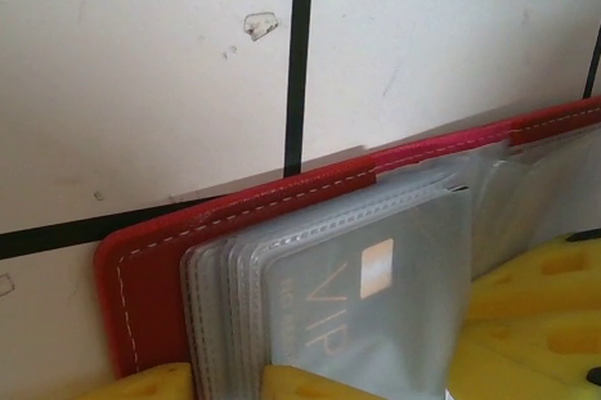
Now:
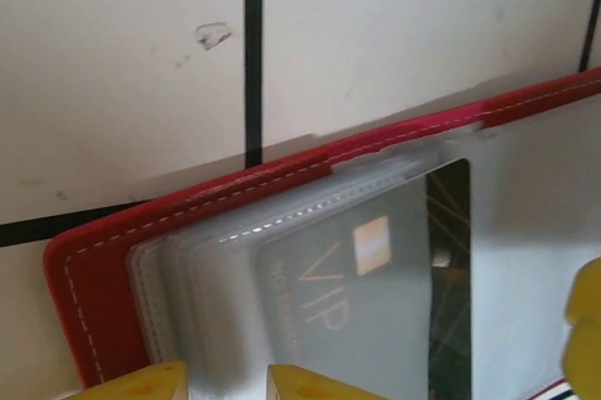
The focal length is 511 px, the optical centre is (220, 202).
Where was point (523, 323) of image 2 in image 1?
hidden
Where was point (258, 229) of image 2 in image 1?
[304, 234]
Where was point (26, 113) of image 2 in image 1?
[65, 105]
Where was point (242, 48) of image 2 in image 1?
[288, 41]
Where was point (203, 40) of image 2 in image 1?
[251, 30]
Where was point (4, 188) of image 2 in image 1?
[37, 188]
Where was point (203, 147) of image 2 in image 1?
[245, 146]
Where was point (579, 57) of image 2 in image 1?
[592, 62]
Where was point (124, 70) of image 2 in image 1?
[170, 60]
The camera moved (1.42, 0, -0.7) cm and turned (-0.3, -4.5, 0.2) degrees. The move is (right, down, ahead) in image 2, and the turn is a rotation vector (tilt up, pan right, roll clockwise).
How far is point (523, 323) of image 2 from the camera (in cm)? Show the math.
Same point in image 1: hidden, so can't triangulate
Depth ≈ 14.3 cm
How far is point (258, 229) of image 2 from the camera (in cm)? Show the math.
Same point in image 1: (304, 234)
Lens distortion: small
Without the rotation = (304, 234) rotated by (0.3, 4.5, -0.2) degrees = (346, 231)
Disparity in x = 346 - 258 = 88 px
Pixels from centre = 346 - 220 = 126 px
Depth = (focal length * move right - pixels from centre * move ahead) / disparity = (511 * 1.42 - 126 * (-0.7)) / 88 = (725.62 - (-88.2)) / 88 = 813.82 / 88 = 9.2 cm
